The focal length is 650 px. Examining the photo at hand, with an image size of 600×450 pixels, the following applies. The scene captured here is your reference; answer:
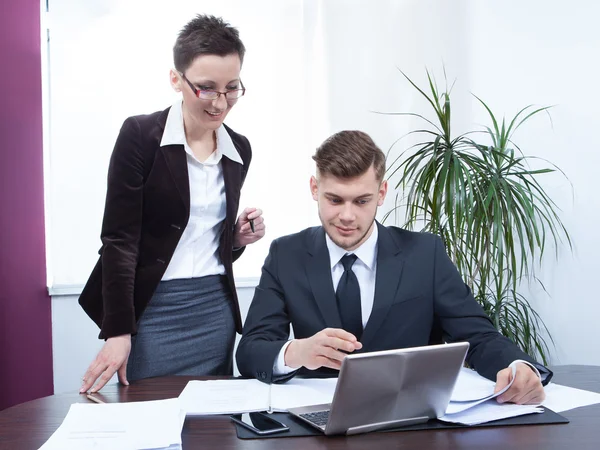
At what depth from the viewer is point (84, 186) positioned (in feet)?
11.1

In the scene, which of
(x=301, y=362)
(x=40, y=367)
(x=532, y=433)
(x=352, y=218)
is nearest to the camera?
(x=532, y=433)

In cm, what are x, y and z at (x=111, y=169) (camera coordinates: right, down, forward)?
(-54, -16, 186)

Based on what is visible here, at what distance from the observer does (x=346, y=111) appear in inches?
141

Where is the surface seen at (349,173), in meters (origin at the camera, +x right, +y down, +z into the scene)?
(0.14, -0.14, 1.81)

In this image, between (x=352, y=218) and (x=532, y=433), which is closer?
(x=532, y=433)

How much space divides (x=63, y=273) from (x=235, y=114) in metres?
1.24

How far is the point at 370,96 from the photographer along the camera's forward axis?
3580 millimetres

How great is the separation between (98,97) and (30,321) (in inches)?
46.7

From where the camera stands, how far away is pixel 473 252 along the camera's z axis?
3.09 meters

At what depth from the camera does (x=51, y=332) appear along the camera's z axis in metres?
3.39

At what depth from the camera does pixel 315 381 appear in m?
1.64

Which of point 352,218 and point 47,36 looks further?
point 47,36

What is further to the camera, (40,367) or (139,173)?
(40,367)

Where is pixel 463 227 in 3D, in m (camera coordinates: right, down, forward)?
(0.75, 0.01, 2.99)

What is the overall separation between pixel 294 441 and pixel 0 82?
200cm

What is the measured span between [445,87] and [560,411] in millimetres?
2508

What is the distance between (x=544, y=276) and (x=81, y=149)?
2.47 metres

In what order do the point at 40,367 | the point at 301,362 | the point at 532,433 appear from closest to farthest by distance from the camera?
1. the point at 532,433
2. the point at 301,362
3. the point at 40,367

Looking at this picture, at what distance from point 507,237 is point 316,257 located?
4.63 feet

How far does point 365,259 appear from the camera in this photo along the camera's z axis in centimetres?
188

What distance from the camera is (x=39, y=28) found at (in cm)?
327

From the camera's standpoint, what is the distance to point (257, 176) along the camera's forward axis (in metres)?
3.61
